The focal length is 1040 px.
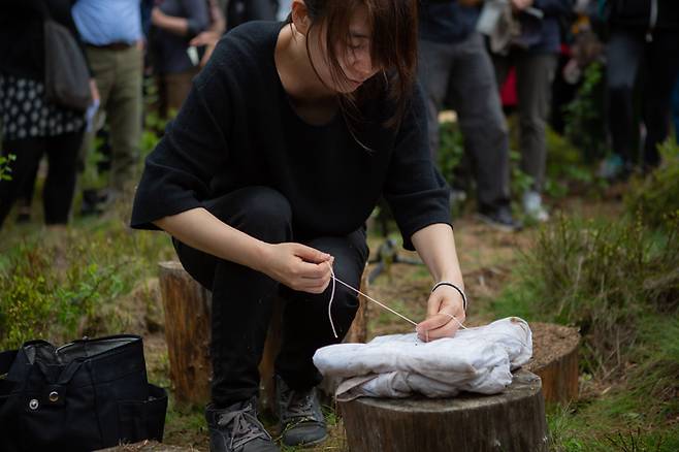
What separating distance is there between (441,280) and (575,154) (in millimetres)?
5400

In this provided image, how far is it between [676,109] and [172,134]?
4.25m

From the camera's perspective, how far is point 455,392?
2.30 metres

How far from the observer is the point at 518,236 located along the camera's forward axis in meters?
5.76

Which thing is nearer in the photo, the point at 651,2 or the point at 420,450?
the point at 420,450

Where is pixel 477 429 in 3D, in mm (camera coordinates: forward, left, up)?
(2232, -294, -436)

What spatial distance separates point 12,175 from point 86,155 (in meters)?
1.66

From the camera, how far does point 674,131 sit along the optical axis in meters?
6.26

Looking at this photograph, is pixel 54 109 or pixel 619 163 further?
pixel 619 163

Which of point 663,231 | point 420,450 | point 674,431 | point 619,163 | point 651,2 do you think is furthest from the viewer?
point 619,163

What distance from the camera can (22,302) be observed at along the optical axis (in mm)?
3344

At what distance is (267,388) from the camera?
3170mm

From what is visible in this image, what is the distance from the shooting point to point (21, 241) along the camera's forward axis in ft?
15.9

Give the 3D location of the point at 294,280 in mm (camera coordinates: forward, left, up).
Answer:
(2420, 104, -126)

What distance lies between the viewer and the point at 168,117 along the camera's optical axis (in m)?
7.28

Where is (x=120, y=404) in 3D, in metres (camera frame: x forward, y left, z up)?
(2.72, 0.57, -0.46)

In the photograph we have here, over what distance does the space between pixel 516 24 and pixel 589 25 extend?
44.9 inches

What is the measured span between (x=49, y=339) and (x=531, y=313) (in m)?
1.72

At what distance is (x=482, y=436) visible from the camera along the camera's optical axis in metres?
2.24

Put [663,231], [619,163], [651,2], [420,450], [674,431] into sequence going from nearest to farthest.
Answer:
[420,450] < [674,431] < [663,231] < [651,2] < [619,163]

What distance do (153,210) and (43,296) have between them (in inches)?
44.4

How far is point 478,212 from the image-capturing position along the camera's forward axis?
621cm

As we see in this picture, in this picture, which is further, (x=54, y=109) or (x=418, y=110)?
(x=54, y=109)
